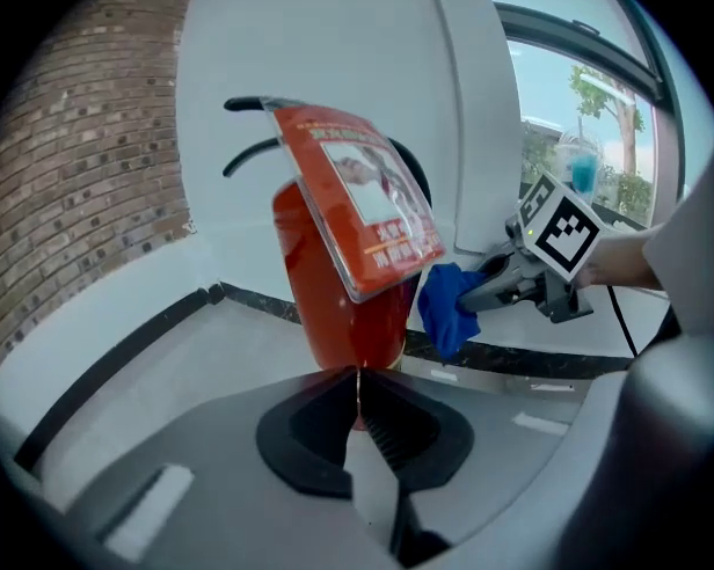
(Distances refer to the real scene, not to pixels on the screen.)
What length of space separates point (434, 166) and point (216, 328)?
0.833 metres

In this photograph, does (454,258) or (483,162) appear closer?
(483,162)

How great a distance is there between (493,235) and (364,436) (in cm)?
43.2

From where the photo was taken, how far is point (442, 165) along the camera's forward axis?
235mm

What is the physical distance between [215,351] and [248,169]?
574 mm

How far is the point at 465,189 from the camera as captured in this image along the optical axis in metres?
0.229

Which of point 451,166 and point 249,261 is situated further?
point 249,261

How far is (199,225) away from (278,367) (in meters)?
0.732

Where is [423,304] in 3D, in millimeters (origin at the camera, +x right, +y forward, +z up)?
(96, 242, -28)

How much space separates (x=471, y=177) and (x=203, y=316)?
1.000m

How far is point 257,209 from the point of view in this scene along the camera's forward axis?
0.434m

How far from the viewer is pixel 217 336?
523 mm

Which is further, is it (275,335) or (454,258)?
(275,335)

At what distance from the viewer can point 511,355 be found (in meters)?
0.310

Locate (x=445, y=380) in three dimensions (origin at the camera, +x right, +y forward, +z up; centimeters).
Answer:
(21.4, 36.6, -23.1)

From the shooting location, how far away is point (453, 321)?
0.212m

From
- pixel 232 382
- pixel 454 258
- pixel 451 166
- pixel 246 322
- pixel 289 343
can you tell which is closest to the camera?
pixel 451 166

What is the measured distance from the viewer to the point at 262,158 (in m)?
0.353

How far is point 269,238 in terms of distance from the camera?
1.506ft

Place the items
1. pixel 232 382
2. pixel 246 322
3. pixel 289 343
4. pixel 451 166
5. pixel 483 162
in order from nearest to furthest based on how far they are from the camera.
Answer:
pixel 483 162, pixel 451 166, pixel 232 382, pixel 289 343, pixel 246 322

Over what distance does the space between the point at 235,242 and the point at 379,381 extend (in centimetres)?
66.1

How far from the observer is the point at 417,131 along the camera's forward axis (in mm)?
223

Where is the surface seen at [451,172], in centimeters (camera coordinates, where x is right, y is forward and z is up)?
(15.3, 23.4, 18.2)
